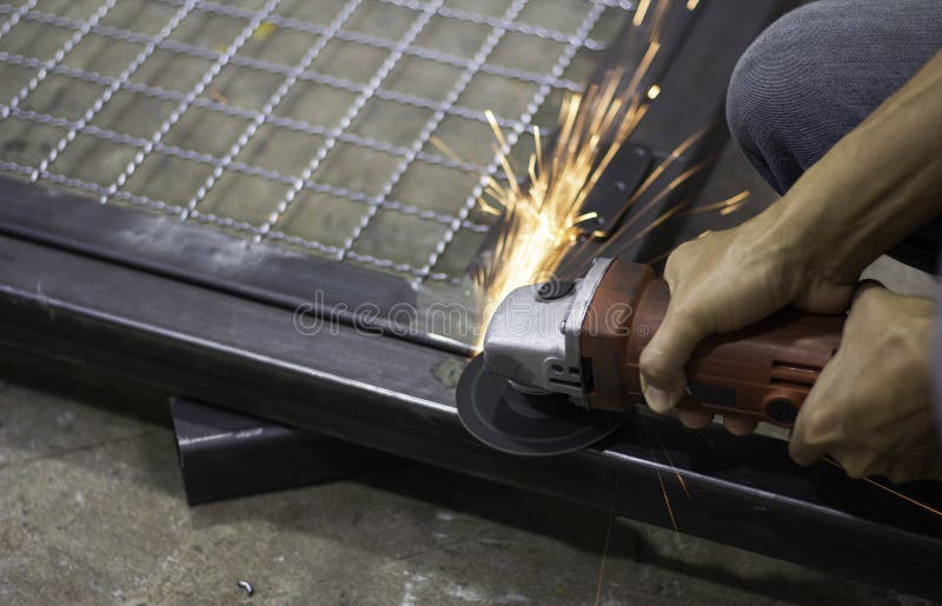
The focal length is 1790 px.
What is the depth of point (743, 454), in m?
1.13
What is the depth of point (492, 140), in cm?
157.0
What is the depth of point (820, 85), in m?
1.13
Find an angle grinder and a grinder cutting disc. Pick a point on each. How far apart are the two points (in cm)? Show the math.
Angle grinder: at (598, 353), depth ≈ 104.9 cm
Grinder cutting disc: at (526, 417), depth ≈ 114.6 cm
Difference across the image ≈ 5.9 cm
Depth difference = 114.6 - 104.9 = 9.7 cm
Distance = sqrt(difference across the image^2 + depth difference^2) = sqrt(5.9^2 + 9.7^2) = 11.4 cm
